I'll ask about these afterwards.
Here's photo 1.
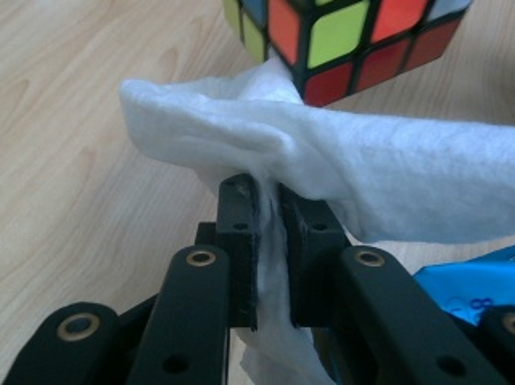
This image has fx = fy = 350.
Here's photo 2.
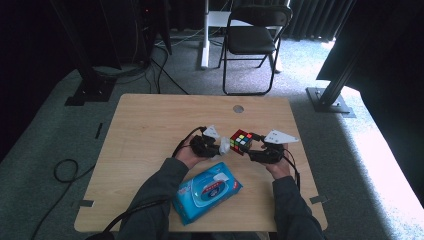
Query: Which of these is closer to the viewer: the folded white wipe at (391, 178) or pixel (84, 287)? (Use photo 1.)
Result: folded white wipe at (391, 178)
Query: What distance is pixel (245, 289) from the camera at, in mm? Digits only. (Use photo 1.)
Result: 79
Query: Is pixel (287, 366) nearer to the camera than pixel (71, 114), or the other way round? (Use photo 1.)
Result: pixel (287, 366)
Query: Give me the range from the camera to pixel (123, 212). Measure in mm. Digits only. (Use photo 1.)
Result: 169
